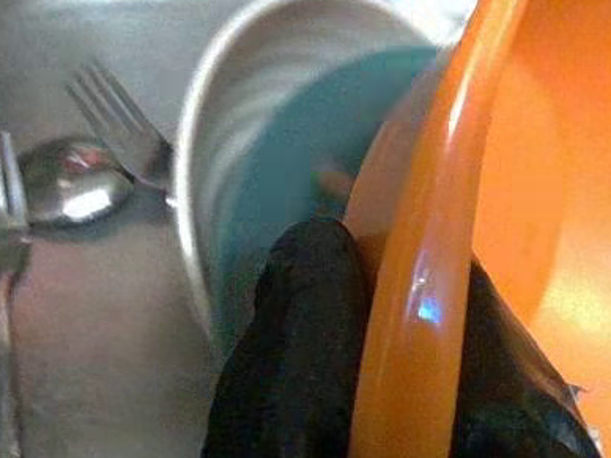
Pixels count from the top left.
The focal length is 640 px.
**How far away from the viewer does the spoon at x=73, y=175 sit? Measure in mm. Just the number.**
233

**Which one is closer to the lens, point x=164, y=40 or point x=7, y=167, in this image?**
point x=7, y=167

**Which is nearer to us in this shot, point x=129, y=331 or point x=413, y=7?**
point x=129, y=331

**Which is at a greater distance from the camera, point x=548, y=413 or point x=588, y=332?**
point x=588, y=332

